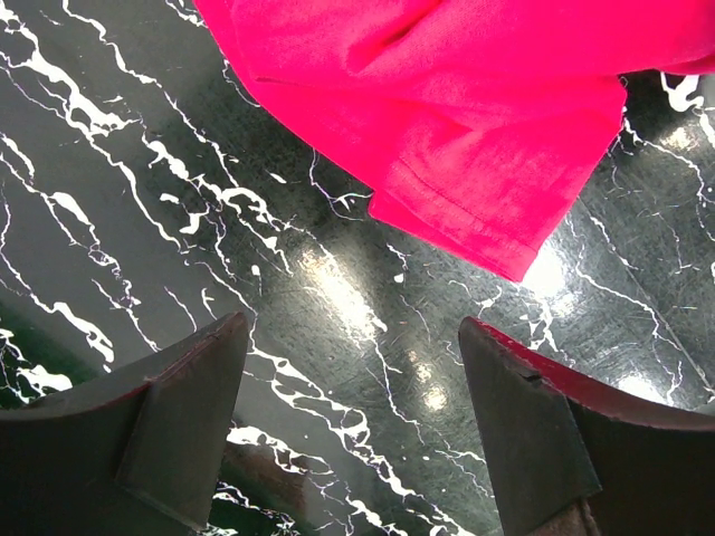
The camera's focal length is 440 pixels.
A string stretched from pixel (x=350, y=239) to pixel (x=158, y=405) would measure 8 in.
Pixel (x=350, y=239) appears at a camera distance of 11 in.
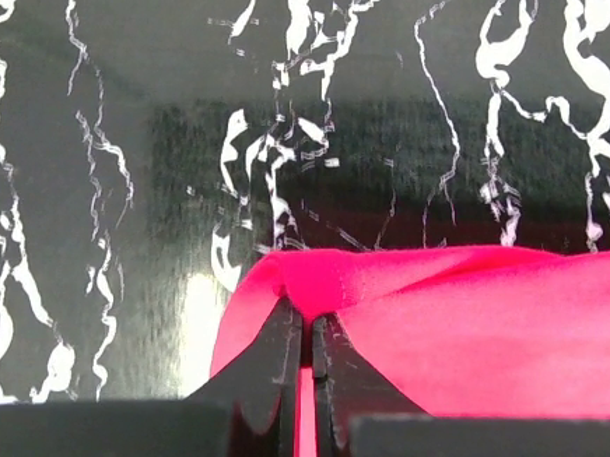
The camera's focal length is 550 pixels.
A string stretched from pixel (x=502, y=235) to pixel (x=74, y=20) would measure 8 in.
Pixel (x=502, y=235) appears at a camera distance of 10 in.
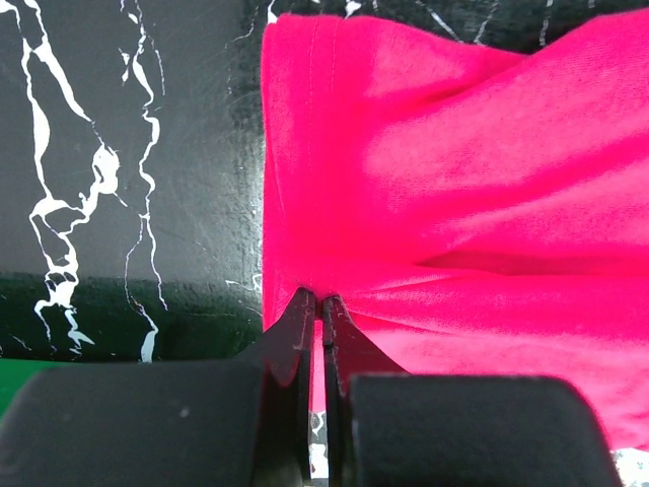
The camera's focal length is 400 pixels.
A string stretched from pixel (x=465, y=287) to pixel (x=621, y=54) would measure 4 in.
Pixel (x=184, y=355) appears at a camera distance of 8 in.
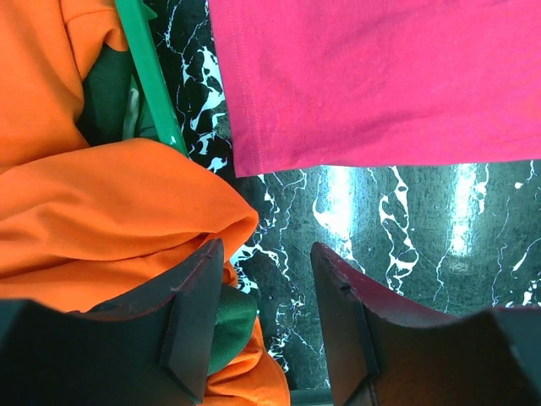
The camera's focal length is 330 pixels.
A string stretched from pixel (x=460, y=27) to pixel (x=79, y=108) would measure 10 in.
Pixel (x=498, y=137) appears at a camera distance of 10 in.
